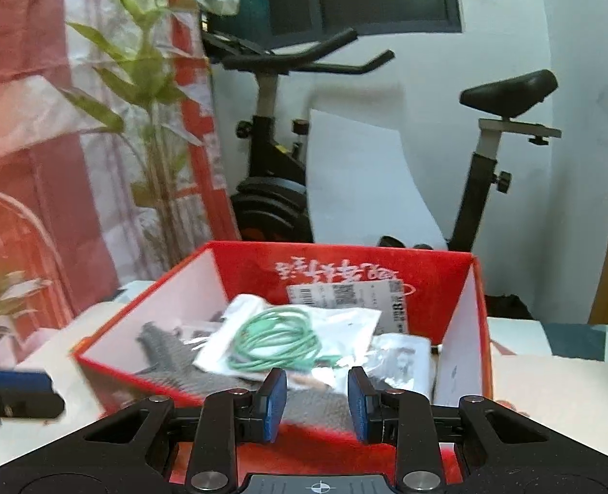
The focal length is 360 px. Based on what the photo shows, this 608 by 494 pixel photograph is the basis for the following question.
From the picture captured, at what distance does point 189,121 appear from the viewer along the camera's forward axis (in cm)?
78.2

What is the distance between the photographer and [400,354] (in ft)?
0.925

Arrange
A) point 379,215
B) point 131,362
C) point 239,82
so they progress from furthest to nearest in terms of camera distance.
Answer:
1. point 239,82
2. point 379,215
3. point 131,362

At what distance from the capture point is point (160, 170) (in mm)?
723

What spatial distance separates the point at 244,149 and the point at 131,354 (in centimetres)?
83.5

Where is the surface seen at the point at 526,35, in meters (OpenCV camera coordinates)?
(0.633, -0.652, 0.776)

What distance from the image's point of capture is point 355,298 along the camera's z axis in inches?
14.80

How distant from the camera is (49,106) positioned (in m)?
0.461

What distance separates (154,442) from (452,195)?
3.646 feet

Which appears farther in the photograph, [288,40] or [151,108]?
[288,40]

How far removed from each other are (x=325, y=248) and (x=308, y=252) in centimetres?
2.0

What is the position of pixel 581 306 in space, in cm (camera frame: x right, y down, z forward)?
(59.2, 10.8, 59.5)

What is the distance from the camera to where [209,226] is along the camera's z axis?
87.3 centimetres

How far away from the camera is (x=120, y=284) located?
0.647 m

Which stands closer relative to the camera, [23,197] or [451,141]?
[23,197]

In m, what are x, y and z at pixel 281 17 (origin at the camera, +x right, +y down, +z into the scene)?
(-0.093, -0.898, 1.198)

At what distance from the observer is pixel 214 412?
86mm

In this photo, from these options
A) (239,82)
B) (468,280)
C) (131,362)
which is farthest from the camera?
(239,82)

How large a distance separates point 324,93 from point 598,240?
35.54 inches

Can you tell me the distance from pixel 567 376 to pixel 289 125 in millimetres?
866

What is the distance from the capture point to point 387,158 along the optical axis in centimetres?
100.2

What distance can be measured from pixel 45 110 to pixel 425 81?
97.8cm

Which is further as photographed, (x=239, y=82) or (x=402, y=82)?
(x=239, y=82)
